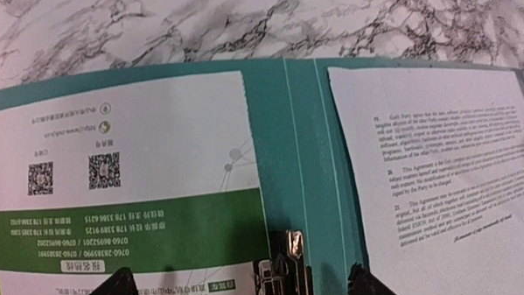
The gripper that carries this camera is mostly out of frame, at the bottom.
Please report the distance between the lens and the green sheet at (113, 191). It's 0.155 m away.
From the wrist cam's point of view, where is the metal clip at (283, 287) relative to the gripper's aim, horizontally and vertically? Move 0.021 m right and 0.043 m down.
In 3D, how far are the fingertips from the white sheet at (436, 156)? That's about 0.155 m.
